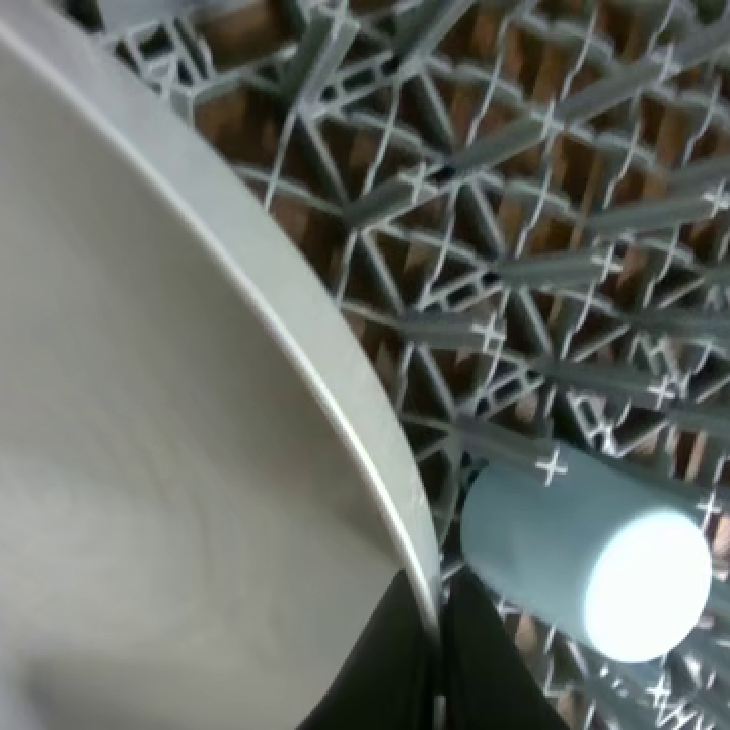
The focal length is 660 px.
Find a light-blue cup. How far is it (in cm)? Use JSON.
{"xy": [589, 568], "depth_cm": 22.6}
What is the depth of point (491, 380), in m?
0.311
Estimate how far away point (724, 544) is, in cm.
38.8
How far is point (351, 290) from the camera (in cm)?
28.9
